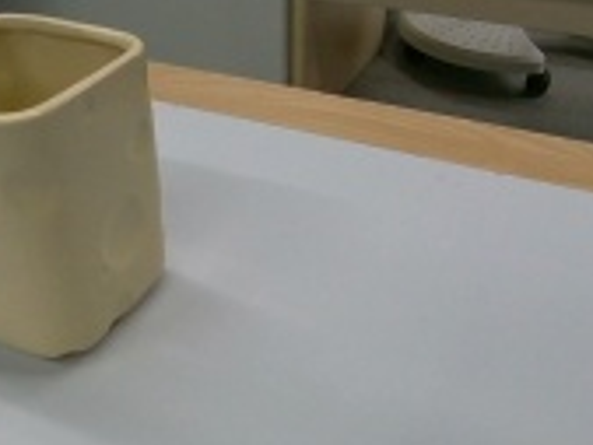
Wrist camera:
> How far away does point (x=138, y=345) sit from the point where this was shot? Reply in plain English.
I'd say 30.4 centimetres.
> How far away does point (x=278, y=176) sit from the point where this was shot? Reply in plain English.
I'd say 41.5 centimetres.
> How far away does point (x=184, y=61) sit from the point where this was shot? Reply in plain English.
I'd say 169.5 centimetres.
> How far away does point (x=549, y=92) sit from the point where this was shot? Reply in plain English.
I'd say 189.6 centimetres.
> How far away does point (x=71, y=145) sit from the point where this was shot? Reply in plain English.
I'd say 24.7 centimetres.
